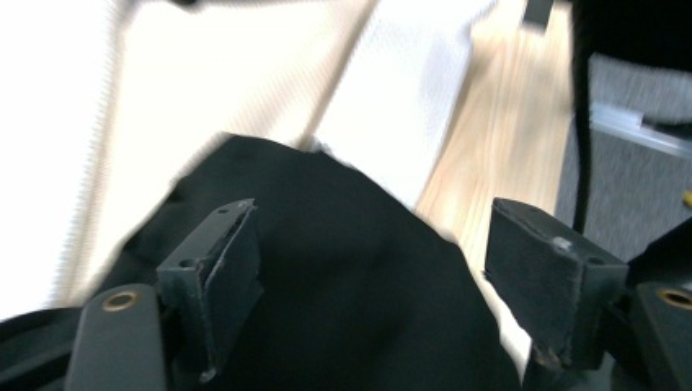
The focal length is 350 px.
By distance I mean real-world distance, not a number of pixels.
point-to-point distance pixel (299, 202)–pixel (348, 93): 9.2 cm
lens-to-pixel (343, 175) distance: 22.8 cm
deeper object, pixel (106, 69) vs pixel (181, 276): pixel (106, 69)
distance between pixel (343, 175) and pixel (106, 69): 21.4 cm
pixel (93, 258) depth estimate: 21.0 cm
